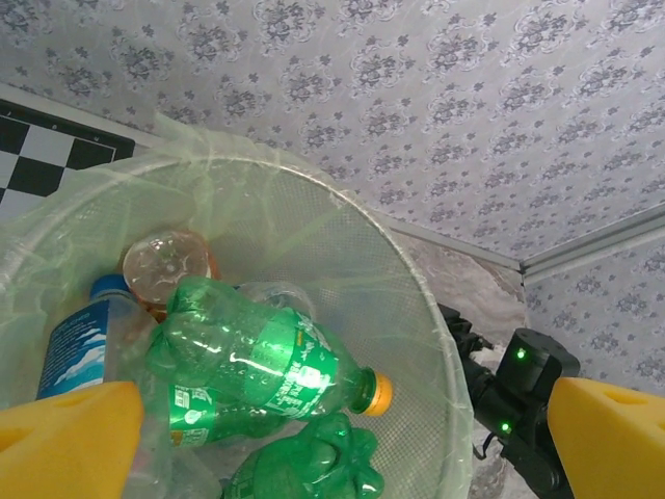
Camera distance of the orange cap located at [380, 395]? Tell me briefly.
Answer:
About 273mm.
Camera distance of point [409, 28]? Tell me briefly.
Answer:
About 418mm.
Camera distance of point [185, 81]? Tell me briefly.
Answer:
About 479mm.
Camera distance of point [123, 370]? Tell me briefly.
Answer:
About 204mm.
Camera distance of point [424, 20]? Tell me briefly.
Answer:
About 410mm.
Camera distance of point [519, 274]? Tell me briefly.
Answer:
About 893mm.
